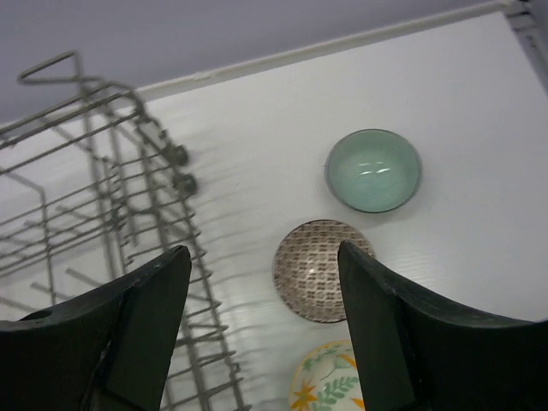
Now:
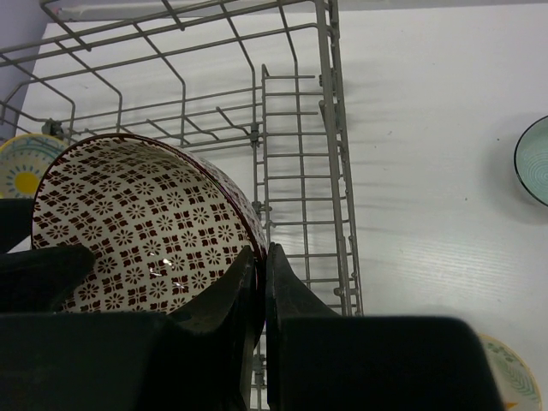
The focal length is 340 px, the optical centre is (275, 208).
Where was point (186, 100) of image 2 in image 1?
[46, 206]
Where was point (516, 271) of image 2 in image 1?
hidden
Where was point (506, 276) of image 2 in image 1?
hidden
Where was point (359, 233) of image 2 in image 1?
[230, 283]
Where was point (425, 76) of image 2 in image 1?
[254, 130]
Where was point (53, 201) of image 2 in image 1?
moved
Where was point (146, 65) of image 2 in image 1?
[2, 182]
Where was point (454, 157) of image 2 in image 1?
[294, 191]
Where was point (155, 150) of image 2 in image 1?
moved
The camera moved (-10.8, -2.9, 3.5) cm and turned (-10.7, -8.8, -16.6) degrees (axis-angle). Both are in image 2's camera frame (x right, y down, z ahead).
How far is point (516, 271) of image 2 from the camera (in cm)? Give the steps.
Same point in image 1: hidden, so can't triangulate
Depth ≈ 37.9 cm
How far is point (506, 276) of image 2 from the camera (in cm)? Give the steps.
Same point in image 1: hidden, so can't triangulate
Depth ≈ 38.0 cm
